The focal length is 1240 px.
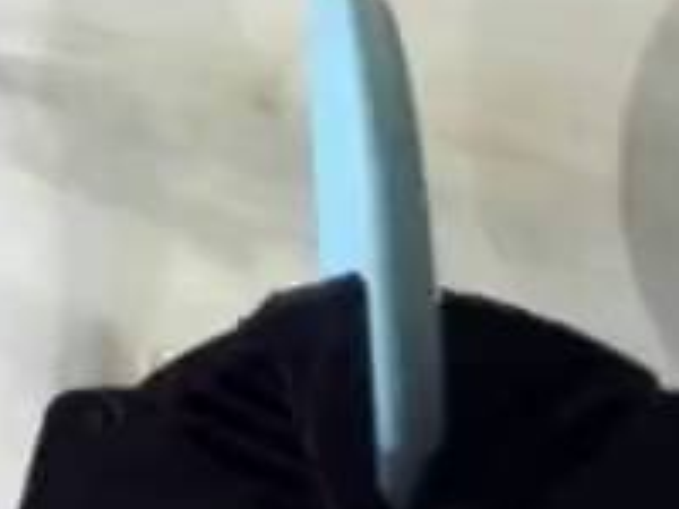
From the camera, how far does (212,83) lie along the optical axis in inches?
17.13

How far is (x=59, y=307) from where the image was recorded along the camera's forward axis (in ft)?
1.704

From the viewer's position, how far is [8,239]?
0.547 m

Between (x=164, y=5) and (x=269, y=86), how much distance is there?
6.6 centimetres

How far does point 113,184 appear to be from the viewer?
0.484m

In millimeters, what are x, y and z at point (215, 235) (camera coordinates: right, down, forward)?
(-43, -7, 440)

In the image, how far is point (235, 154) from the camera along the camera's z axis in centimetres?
42.9

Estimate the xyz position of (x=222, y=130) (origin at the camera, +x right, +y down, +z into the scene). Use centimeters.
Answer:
(-4.1, -4.3, 43.4)

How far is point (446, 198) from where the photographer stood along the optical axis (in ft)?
1.181

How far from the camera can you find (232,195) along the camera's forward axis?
43.2 cm

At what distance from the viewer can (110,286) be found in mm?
491

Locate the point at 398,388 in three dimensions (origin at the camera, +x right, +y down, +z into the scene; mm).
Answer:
(7, 16, 150)

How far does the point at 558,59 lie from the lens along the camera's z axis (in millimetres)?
327

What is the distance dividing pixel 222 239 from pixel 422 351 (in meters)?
0.291
